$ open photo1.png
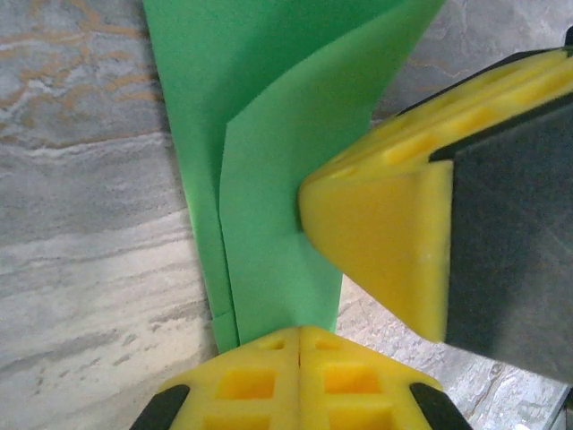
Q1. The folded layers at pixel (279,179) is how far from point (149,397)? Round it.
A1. 0.05 m

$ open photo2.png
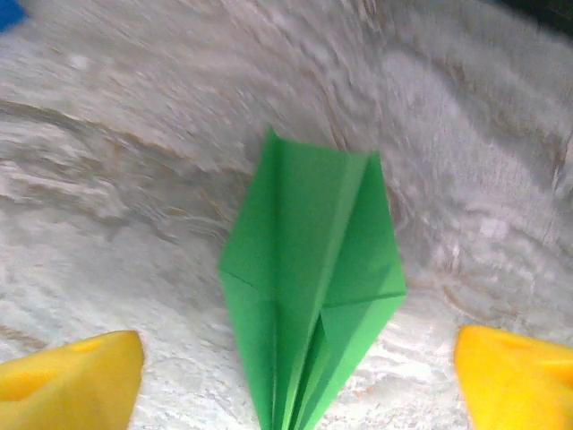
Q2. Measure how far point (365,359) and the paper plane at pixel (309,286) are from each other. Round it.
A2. 0.07 m

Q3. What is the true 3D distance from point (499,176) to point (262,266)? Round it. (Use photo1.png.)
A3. 0.05 m

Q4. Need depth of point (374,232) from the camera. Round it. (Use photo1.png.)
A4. 0.07 m

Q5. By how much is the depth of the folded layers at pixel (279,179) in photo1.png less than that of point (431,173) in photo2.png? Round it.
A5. 0.17 m

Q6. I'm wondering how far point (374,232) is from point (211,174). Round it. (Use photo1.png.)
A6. 0.04 m

